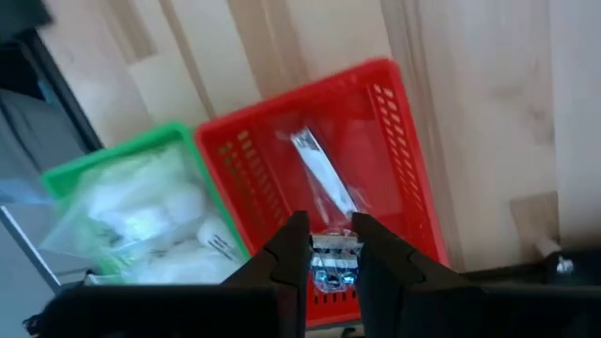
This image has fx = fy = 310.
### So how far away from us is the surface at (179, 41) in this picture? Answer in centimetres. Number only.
20.6

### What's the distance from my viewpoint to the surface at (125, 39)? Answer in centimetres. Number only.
21.0

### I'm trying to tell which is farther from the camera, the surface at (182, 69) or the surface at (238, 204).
surface at (182, 69)

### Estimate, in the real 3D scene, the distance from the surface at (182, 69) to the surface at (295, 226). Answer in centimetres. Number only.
17.1

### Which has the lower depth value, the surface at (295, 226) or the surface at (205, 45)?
surface at (295, 226)

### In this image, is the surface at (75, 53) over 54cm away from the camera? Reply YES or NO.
NO

